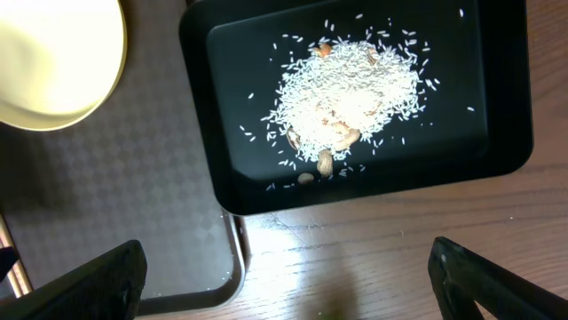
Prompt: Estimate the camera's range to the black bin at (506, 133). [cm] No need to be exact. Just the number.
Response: 26

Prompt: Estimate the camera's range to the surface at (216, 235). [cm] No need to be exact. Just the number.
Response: 31

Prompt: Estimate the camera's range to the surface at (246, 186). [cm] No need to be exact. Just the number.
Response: 30

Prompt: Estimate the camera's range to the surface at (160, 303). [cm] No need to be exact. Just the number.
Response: 33

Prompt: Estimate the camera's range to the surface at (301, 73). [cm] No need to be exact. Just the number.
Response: 27

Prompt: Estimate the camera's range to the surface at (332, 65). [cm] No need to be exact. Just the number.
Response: 27

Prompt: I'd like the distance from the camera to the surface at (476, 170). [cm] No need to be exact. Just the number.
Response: 26

